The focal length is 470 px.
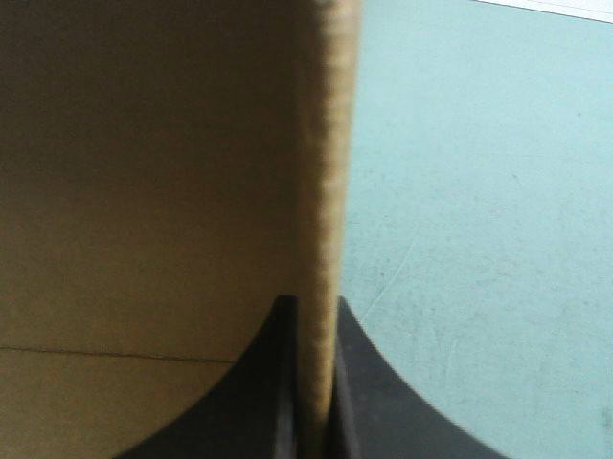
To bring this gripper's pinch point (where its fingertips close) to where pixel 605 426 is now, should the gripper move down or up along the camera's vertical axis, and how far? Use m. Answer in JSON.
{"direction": "down", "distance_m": 0.064}

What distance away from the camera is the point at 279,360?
8.7 cm

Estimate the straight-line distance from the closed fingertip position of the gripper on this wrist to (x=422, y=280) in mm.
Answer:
141

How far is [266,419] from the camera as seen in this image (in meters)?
0.068

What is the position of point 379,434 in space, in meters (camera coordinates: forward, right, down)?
(0.065, 0.010, 0.031)

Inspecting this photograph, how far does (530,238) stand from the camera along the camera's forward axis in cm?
26.7

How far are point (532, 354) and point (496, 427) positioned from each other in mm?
41

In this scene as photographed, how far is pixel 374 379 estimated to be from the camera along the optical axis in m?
0.082

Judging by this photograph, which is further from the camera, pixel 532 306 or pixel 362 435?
pixel 532 306

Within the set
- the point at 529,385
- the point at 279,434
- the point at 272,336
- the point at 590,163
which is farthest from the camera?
the point at 590,163

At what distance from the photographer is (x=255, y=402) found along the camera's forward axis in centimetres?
7.4

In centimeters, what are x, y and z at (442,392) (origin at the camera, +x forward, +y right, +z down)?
(21.5, 6.1, 8.4)

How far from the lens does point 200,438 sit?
0.063 meters

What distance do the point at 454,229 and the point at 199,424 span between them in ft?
0.741

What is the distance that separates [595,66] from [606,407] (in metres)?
0.271

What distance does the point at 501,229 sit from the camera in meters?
0.271

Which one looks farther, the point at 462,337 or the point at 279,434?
the point at 462,337

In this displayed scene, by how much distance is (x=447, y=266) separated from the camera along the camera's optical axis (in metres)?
0.254

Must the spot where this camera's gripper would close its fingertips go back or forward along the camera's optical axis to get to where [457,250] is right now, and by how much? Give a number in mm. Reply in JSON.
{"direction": "forward", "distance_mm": 138}

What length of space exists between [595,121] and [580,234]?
0.357 feet

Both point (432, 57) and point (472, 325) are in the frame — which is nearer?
point (472, 325)

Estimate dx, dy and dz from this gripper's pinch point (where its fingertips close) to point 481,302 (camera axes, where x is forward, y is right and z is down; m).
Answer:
(0.119, 0.088, 0.016)

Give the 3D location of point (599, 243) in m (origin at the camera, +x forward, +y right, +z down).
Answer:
(0.265, 0.163, 0.020)

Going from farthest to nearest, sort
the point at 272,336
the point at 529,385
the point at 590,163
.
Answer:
1. the point at 590,163
2. the point at 529,385
3. the point at 272,336

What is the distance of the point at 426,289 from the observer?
246 millimetres

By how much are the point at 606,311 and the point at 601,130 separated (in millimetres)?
145

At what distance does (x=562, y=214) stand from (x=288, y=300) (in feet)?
0.740
